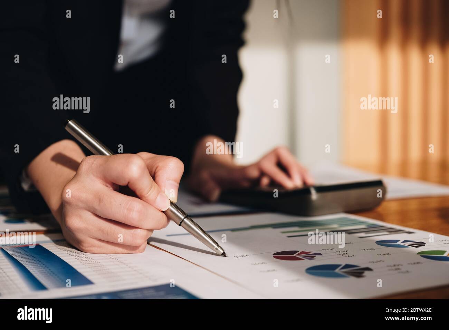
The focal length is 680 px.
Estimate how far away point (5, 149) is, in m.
0.542
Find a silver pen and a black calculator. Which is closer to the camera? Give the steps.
Silver pen: pixel (173, 207), depth ≈ 45.5 cm
Black calculator: pixel (311, 197), depth ≈ 55.1 cm
Depths: 45.5 < 55.1
Answer: silver pen
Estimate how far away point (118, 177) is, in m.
0.437
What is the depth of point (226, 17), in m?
0.809
